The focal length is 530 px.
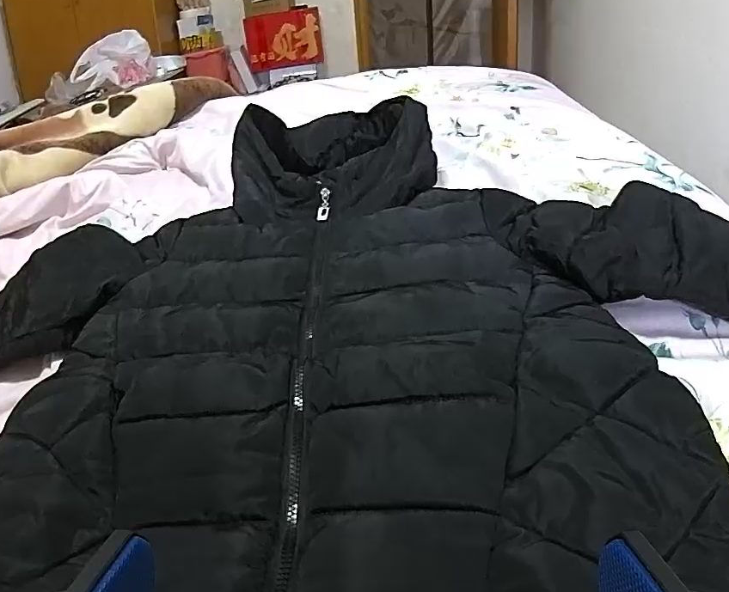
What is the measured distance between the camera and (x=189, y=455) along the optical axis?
299mm

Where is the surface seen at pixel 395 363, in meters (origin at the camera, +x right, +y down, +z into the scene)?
(0.021, 0.045, 0.349)

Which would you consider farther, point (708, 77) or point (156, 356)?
point (708, 77)

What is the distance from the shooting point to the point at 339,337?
38.8 centimetres

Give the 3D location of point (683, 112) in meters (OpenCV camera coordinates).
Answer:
(0.994, -0.629, 1.390)

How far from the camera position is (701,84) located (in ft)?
4.129

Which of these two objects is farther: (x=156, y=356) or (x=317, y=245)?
(x=317, y=245)

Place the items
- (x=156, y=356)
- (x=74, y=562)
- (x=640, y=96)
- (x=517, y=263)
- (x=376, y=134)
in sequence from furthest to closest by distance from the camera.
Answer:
(x=640, y=96)
(x=376, y=134)
(x=517, y=263)
(x=156, y=356)
(x=74, y=562)

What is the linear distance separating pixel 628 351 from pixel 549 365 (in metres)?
0.059

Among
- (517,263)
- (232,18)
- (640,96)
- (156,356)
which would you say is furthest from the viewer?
(232,18)

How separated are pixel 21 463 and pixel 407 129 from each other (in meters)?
0.525

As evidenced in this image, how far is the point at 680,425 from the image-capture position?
0.895 feet

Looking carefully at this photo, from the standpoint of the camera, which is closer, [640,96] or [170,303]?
[170,303]

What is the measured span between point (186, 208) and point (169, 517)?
1.743 ft

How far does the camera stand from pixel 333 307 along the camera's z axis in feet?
1.394

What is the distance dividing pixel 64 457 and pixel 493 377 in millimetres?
292

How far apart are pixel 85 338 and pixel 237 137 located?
0.354 m

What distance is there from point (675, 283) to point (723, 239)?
3.73 inches

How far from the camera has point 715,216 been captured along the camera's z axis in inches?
17.11

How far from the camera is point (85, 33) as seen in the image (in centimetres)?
193.7

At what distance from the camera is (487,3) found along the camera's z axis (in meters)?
2.777

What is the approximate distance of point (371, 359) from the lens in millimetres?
357

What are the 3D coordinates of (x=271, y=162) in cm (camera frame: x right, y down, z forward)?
(-11.4, -16.7, 63.1)
